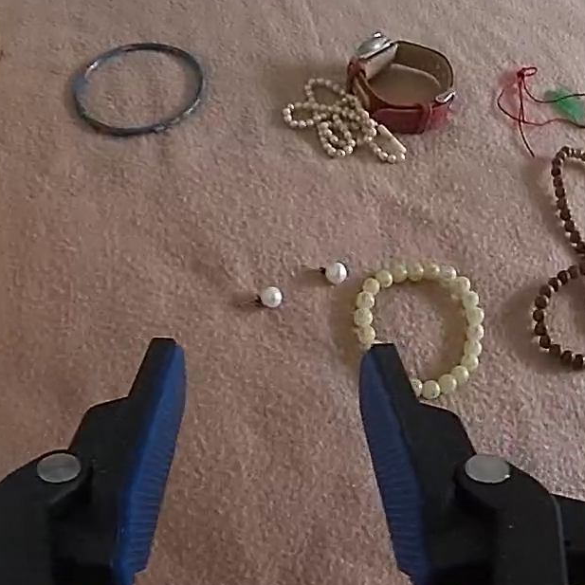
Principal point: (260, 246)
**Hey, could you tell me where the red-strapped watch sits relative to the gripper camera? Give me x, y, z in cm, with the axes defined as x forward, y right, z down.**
31.1, 6.1, -8.5

